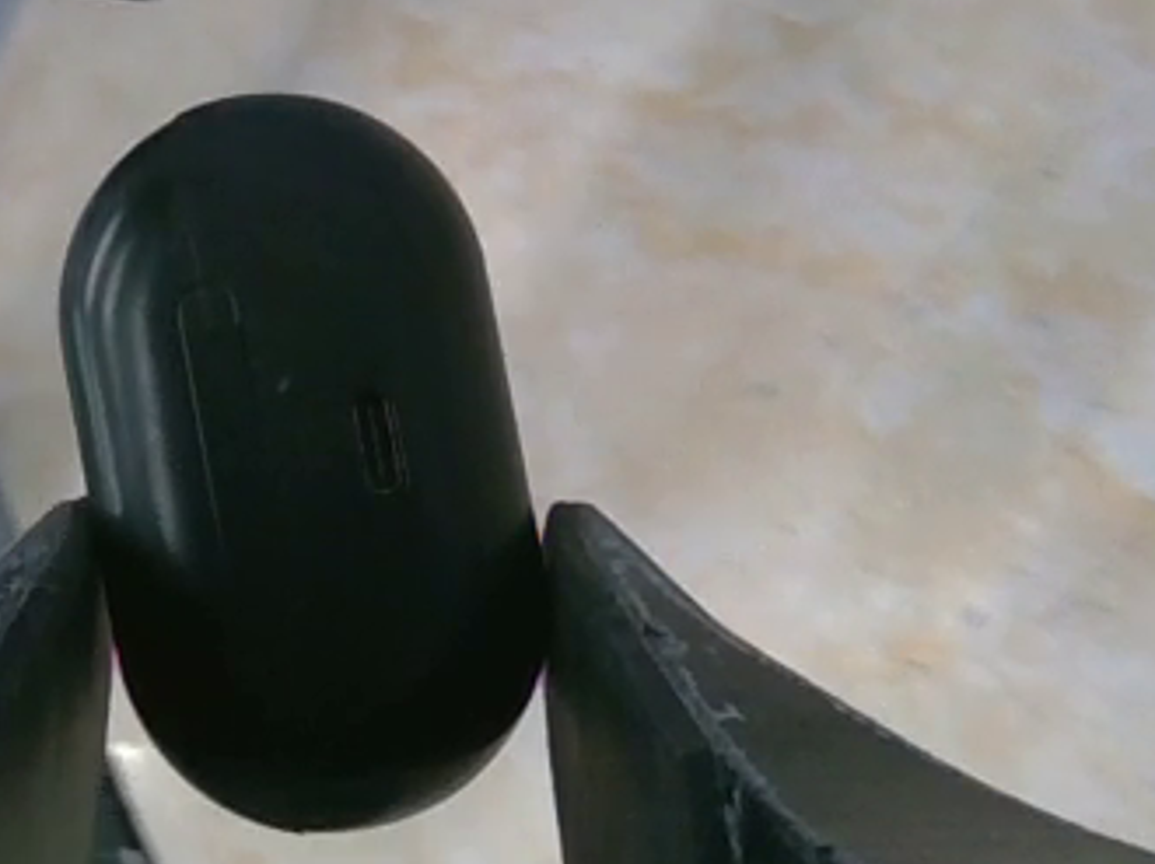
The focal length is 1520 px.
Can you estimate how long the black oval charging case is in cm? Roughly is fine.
Probably 6 centimetres.
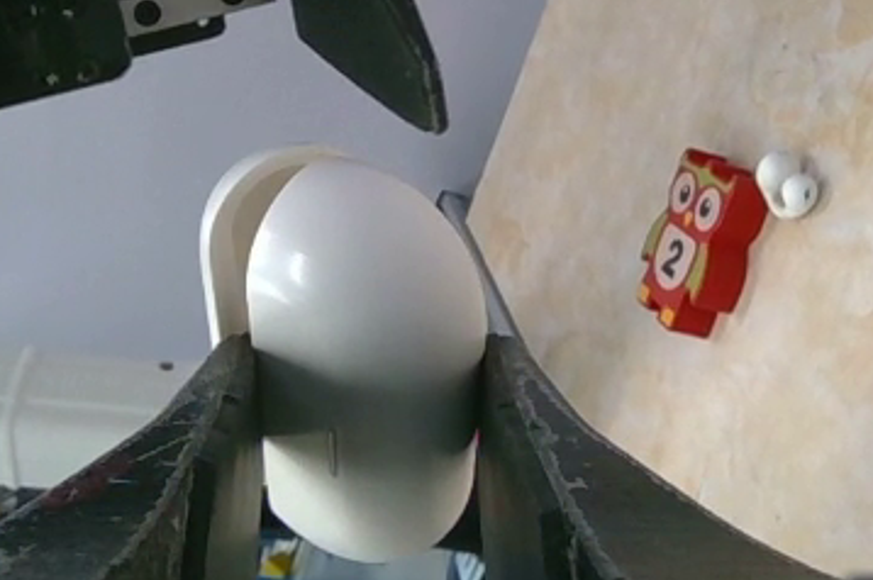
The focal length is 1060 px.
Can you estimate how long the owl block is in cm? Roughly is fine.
Probably 7 centimetres.
